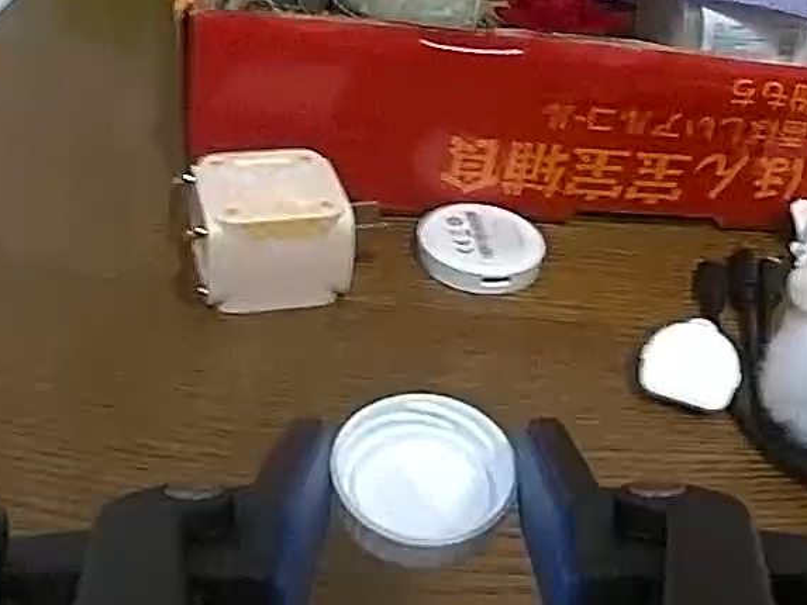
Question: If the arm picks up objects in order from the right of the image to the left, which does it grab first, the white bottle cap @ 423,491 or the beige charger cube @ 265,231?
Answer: the white bottle cap

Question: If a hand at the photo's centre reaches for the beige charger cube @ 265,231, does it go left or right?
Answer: left

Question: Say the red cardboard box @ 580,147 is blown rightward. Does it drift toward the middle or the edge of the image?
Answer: the edge

